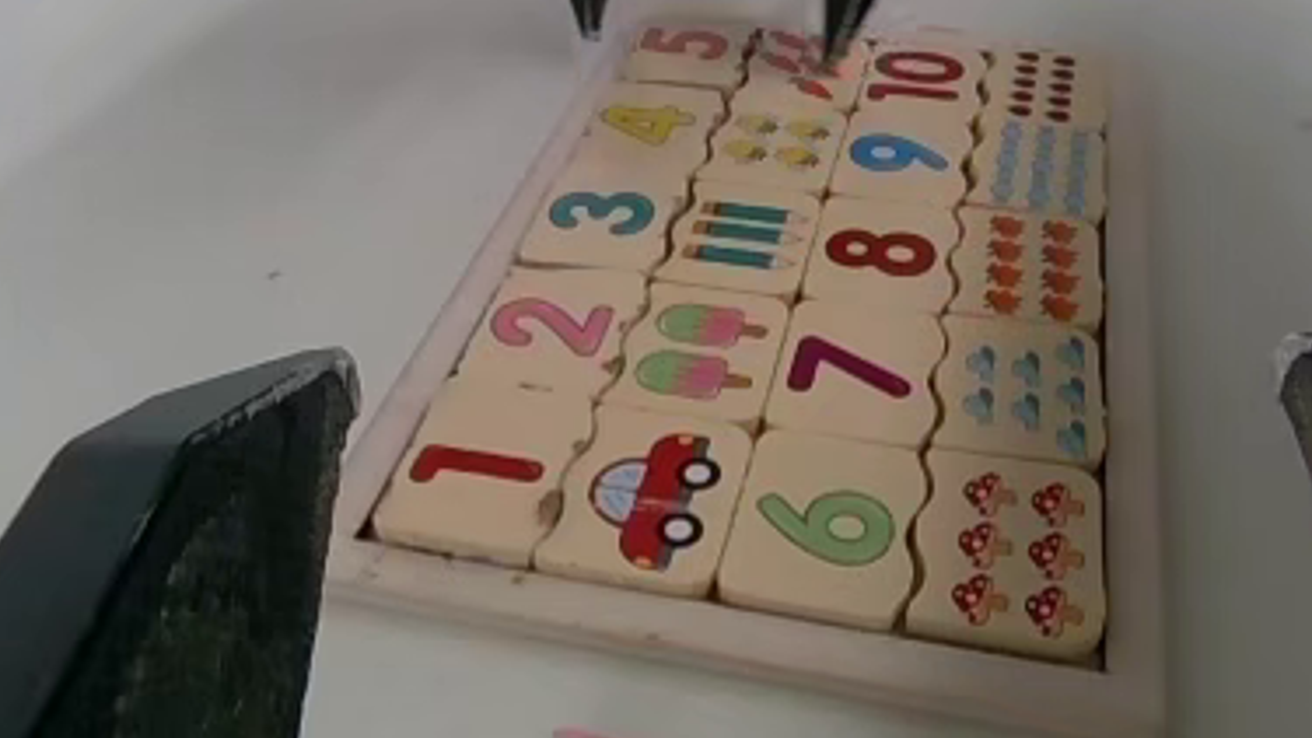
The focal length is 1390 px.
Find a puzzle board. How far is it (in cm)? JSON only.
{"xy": [774, 396], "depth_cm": 24.0}
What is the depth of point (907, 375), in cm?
24.5
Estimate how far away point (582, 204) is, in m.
0.290
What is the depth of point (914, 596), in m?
0.207
